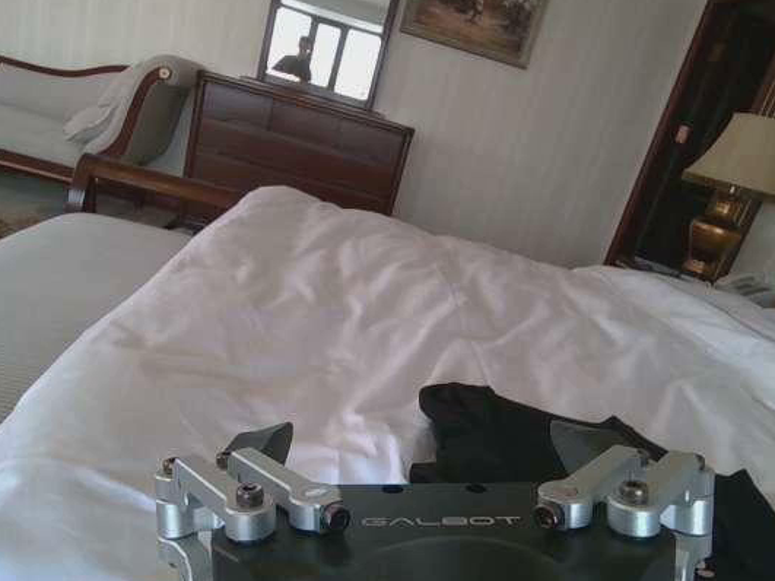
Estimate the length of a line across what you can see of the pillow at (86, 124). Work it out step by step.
Actual size ≈ 27.8 cm
Opposite edges: (68, 136), (115, 107)
Apparent size = √((115 - 68)² + (136 - 107)²) = 55 px
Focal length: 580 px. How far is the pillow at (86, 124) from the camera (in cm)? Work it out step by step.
Depth = focal length × actual size / apparent size = 580 × 27.8 / 55 = 293.2 cm
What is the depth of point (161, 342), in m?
0.586
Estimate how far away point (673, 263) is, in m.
3.641
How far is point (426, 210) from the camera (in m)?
3.718
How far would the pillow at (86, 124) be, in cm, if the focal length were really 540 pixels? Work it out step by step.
Depth = focal length × actual size / apparent size = 540 × 27.8 / 55 = 272.9 cm
